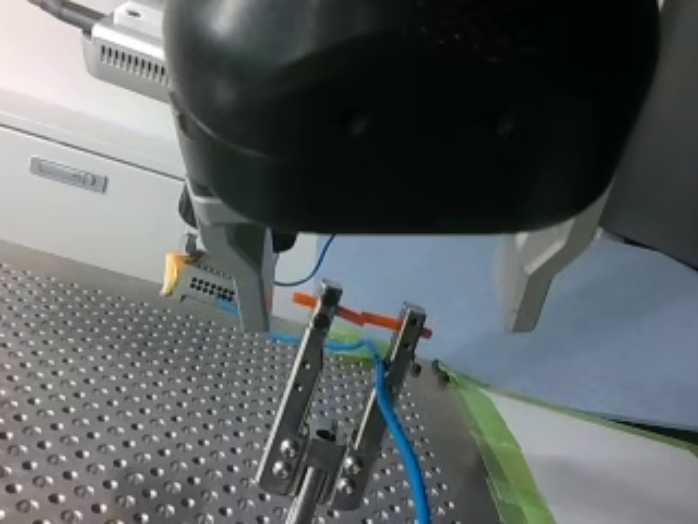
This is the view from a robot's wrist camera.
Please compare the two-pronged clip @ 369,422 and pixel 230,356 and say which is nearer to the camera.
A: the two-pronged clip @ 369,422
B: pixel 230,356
A: the two-pronged clip @ 369,422
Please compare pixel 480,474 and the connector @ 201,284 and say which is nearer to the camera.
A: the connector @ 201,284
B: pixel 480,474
A: the connector @ 201,284
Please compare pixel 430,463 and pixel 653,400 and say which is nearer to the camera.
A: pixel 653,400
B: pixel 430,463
B: pixel 430,463
